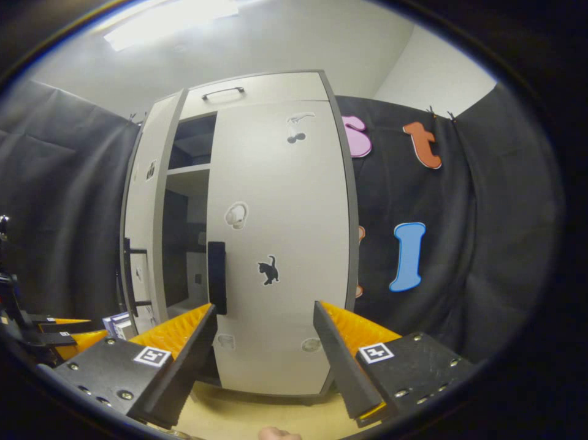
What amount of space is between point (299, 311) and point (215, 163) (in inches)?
14.14

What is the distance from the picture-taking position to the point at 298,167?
0.342m

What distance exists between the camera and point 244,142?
0.357 meters

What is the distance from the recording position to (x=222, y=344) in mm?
307

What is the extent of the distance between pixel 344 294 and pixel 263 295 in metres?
0.141

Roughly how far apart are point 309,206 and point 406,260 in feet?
1.865

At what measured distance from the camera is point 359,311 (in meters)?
0.672

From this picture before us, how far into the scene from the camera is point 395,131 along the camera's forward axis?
0.699 m

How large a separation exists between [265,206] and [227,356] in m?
0.367

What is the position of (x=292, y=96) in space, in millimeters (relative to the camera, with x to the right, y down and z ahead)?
(9, -326, 373)

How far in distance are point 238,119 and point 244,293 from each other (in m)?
0.410

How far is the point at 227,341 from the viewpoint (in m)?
0.308

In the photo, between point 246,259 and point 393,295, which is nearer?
point 246,259

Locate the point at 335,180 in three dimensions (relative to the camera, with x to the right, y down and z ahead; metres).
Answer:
(0.074, -0.079, 0.334)

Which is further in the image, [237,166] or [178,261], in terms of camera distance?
[178,261]

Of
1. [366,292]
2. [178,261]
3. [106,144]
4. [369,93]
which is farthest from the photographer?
[369,93]

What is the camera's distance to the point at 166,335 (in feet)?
0.259

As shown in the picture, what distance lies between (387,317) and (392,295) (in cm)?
12.2

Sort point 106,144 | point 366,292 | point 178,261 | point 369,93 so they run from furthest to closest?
point 369,93 > point 366,292 > point 178,261 > point 106,144

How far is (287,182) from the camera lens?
340mm

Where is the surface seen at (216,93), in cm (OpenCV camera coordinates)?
(-18.5, -38.2, 38.6)

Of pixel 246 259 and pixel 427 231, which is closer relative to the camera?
pixel 246 259

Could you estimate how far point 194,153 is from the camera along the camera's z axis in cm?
63.1
